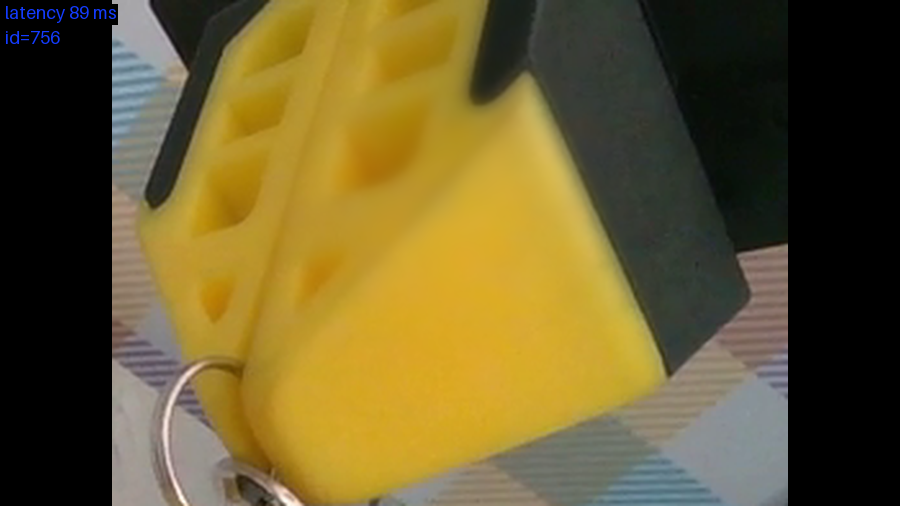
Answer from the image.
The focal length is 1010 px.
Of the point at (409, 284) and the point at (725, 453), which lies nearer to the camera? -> the point at (409, 284)
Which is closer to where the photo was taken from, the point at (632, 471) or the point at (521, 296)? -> the point at (521, 296)
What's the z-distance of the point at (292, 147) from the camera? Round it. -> 10 centimeters
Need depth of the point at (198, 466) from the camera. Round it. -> 65 centimeters
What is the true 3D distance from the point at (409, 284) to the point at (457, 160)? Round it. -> 1 centimeter
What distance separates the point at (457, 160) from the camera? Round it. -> 9 centimeters
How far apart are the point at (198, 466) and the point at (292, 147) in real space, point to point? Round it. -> 58 centimeters
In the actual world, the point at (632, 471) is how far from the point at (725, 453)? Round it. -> 6 centimeters
